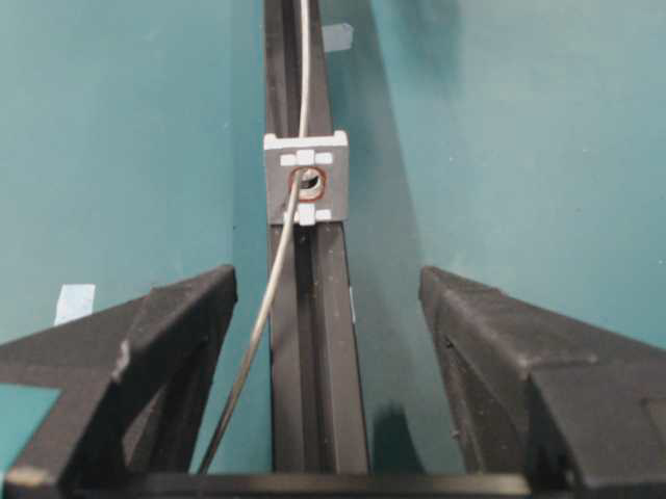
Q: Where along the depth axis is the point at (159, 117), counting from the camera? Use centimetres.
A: 24.2 cm
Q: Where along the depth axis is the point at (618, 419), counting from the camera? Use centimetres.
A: 7.0 cm
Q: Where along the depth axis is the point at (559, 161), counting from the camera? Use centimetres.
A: 23.1 cm
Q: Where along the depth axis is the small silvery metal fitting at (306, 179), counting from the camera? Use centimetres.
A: 16.2 cm
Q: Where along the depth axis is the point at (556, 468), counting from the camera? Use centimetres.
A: 7.2 cm
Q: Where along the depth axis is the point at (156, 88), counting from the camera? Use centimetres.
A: 25.1 cm
